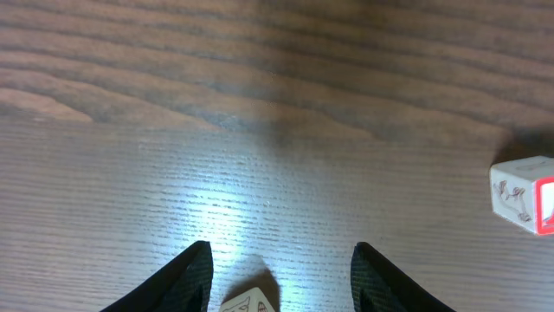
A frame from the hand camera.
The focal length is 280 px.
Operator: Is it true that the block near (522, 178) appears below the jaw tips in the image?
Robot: No
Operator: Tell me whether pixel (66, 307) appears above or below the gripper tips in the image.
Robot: Below
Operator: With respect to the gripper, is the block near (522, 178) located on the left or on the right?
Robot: Right
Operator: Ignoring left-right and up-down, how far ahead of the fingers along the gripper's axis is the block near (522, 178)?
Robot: Approx. 0.051 metres
